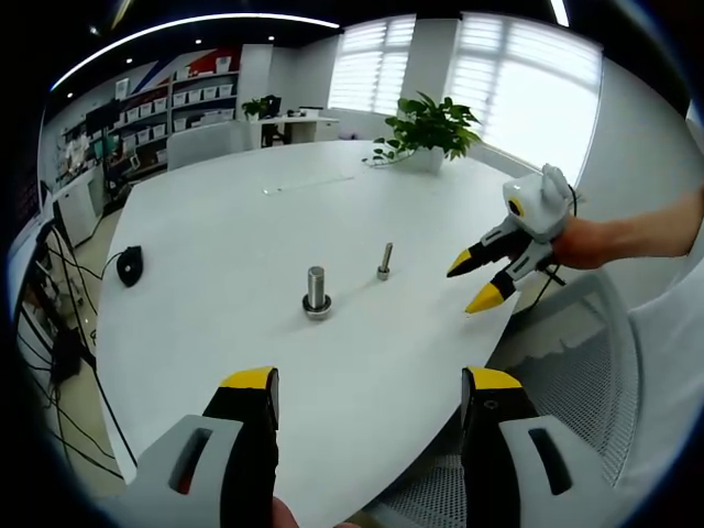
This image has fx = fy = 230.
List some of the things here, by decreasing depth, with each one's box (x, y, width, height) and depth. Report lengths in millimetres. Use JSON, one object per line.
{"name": "white desk", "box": [251, 117, 88, 31], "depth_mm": 2519}
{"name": "green potted plant", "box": [242, 98, 24, 23], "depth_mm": 2027}
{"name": "green potted plant", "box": [363, 92, 118, 82], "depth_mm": 817}
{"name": "white desk", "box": [97, 142, 418, 386], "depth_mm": 360}
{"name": "metal bolt", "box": [377, 242, 16, 38], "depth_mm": 351}

